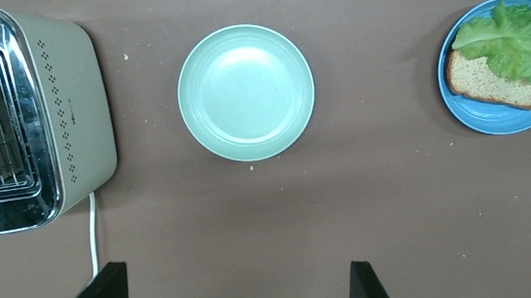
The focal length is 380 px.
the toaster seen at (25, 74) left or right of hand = left
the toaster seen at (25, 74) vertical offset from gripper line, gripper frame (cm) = up 9.6
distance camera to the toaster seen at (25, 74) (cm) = 38.9
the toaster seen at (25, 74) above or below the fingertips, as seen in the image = above
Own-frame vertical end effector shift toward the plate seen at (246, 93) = up
